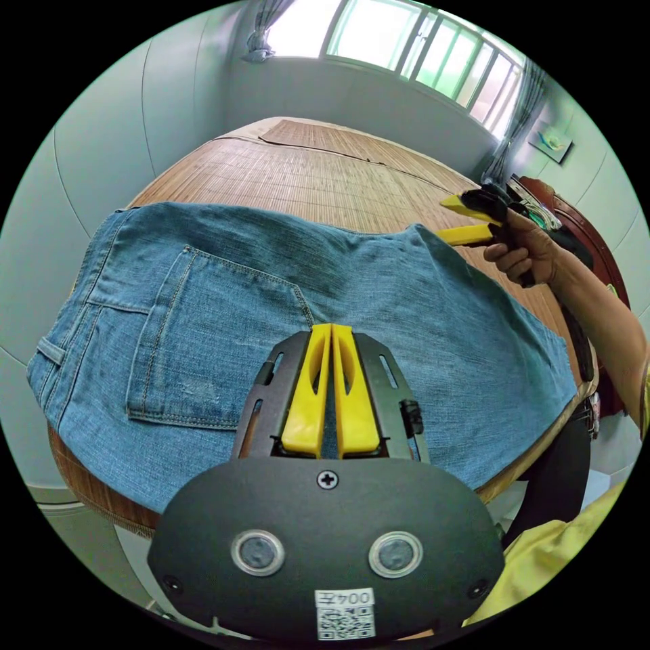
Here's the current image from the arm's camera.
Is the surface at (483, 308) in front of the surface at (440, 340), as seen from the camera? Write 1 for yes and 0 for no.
0

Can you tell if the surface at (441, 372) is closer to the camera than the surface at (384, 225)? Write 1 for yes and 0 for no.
1

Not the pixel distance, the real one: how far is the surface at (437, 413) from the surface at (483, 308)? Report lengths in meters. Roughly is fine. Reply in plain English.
I'd say 0.20 m.

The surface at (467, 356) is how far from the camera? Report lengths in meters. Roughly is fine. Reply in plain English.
0.20 m, roughly.

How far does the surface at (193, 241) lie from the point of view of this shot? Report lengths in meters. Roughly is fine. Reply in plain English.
The depth is 0.15 m.

